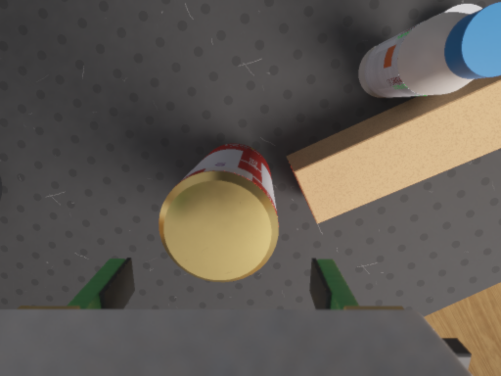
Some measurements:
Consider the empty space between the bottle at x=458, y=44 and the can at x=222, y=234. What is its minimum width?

4 inches

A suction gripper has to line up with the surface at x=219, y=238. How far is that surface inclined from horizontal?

0 deg

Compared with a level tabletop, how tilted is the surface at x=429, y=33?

71 deg

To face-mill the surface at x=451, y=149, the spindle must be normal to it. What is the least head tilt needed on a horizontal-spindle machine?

90 deg

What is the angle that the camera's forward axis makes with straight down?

16 deg

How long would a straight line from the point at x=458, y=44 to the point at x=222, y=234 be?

6 inches

